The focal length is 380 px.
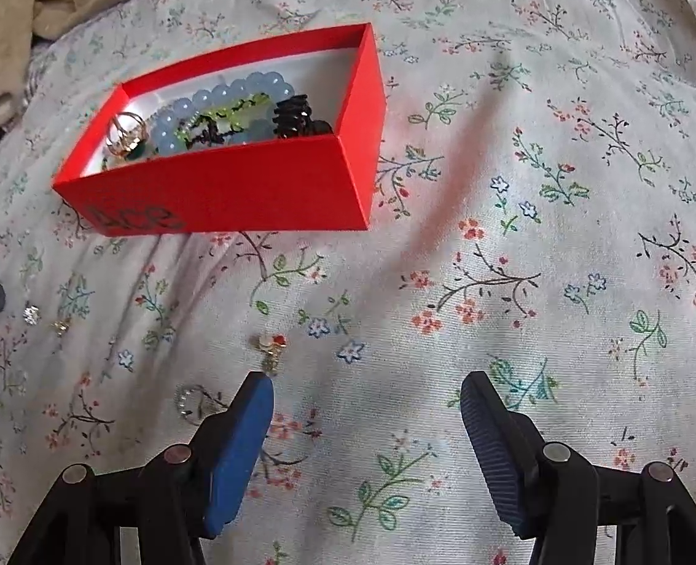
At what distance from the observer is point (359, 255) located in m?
0.164

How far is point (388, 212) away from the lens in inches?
6.79

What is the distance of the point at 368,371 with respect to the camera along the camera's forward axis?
13.9cm

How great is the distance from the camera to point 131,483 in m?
0.067

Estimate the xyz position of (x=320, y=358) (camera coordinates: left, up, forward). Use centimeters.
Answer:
(1.1, -2.9, 14.5)

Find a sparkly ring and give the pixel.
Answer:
(191,397)

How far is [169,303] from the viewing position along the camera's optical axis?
0.584ft

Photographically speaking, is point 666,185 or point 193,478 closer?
point 193,478

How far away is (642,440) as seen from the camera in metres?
0.105

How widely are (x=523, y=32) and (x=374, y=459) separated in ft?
1.142

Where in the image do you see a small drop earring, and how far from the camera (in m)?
(271, 347), 0.151 m

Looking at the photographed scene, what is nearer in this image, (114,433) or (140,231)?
(114,433)

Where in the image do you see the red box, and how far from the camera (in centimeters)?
[234, 193], 15.5 centimeters

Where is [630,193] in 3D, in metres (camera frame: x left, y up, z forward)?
(-0.146, 0.047, 0.153)

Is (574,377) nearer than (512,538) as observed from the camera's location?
No

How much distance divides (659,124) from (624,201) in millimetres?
91

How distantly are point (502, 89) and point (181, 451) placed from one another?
0.776 feet

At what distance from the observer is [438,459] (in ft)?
0.397

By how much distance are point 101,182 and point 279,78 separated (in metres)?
0.103

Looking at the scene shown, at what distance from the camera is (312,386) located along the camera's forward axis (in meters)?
0.140
